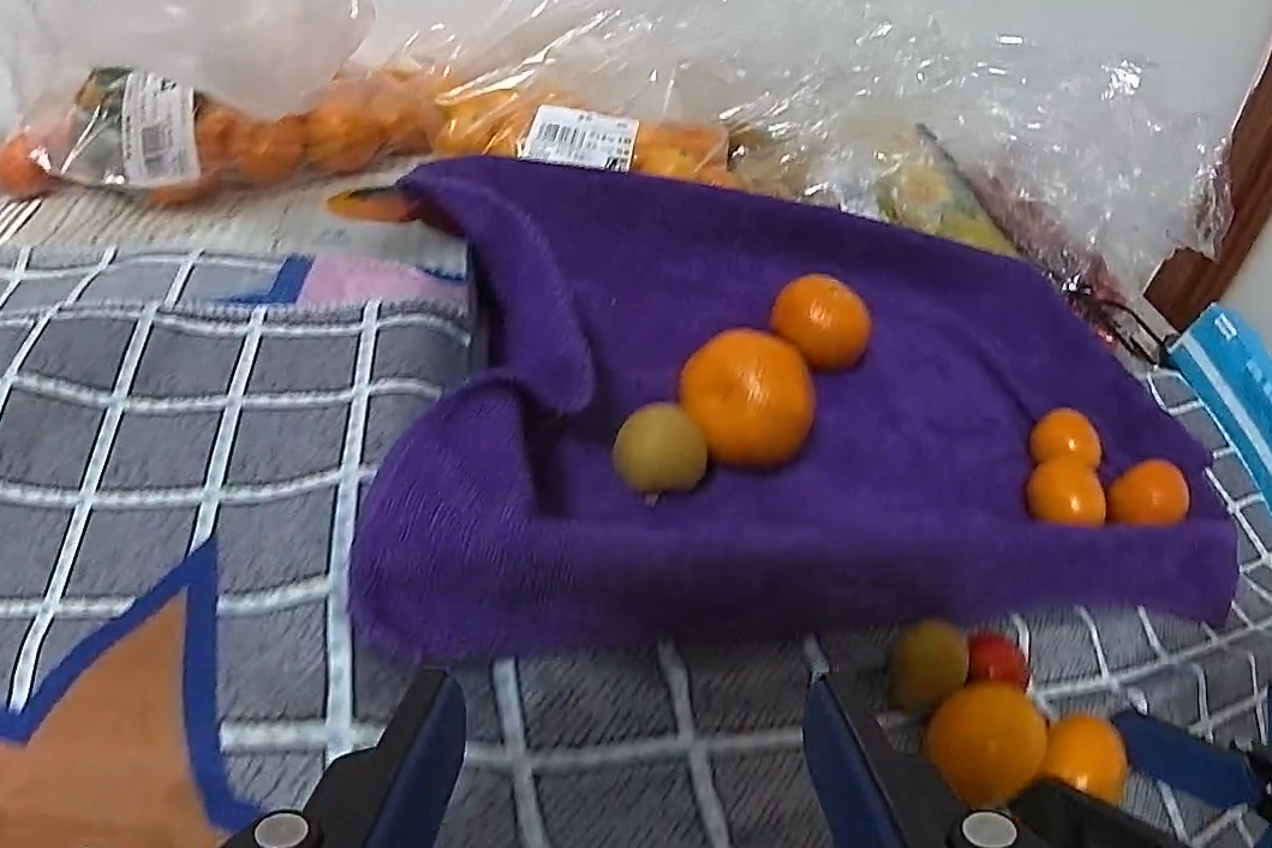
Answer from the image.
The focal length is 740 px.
> If you use the purple towel near (502,535) as a reference, is the red fruit near (996,660) on the left or the right in the photo?
a: left
b: right
b
> If the red fruit near (996,660) were picked up and set down at the yellow-green fruit near (656,448), which way would it have moved across the image: left or right?
a: left
b: right
a
> Is the yellow-green fruit near (656,448) wider than what fits between fingers that open to 6 centimeters?
a: Yes
b: No
b
> Hey, in this wrist-cam shot, is the red fruit near (996,660) down or up from the yellow-green fruit near (656,448)?
a: down
b: up
a
